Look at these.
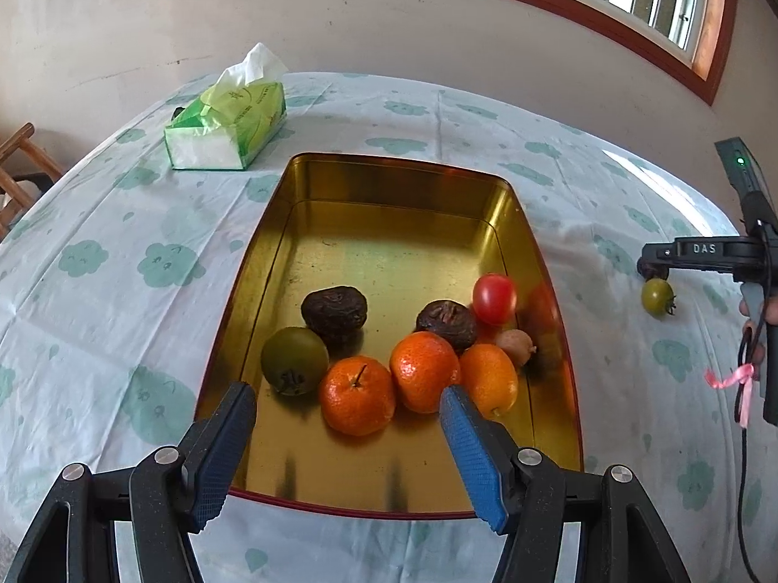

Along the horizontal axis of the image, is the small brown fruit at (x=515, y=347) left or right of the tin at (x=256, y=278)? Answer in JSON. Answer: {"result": "right"}
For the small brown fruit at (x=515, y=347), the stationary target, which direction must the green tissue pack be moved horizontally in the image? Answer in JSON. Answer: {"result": "right"}
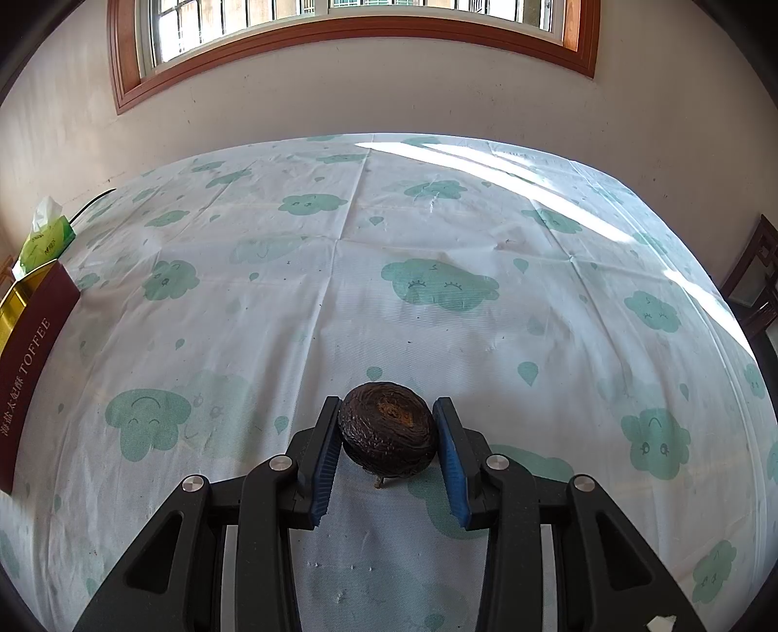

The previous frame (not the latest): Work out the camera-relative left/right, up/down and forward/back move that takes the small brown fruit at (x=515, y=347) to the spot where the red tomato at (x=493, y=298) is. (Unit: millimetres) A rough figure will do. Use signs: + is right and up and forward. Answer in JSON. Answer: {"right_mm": -7, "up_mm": 29, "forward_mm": 18}
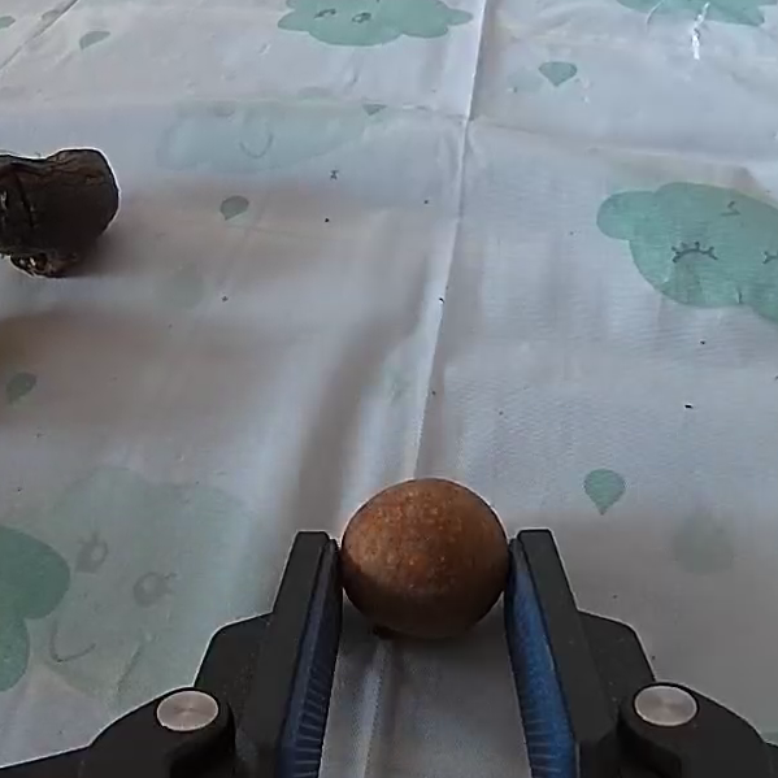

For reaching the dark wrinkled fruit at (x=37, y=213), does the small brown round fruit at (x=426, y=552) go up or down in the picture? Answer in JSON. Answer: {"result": "up"}
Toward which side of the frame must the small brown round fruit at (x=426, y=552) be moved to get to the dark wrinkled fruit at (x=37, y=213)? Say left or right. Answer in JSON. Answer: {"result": "left"}
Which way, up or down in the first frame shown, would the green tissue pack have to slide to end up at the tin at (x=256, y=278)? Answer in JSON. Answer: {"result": "down"}
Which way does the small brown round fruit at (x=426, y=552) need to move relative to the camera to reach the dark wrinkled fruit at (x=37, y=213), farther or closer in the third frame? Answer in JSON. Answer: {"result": "farther"}
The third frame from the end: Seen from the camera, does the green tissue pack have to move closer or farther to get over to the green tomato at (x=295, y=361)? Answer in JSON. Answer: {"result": "closer"}
